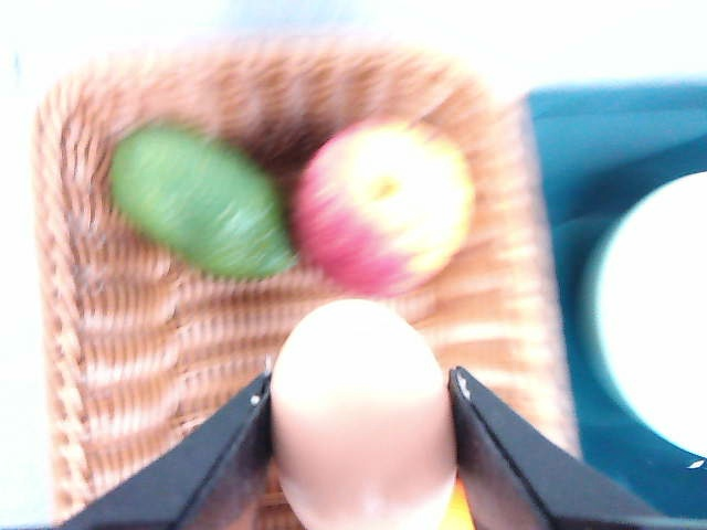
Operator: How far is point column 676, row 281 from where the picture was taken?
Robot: 28.2 cm.
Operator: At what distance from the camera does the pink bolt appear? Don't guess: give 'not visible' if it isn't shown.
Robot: not visible
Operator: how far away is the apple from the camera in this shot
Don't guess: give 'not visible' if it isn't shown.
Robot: 19.9 cm.
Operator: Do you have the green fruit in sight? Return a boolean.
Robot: True
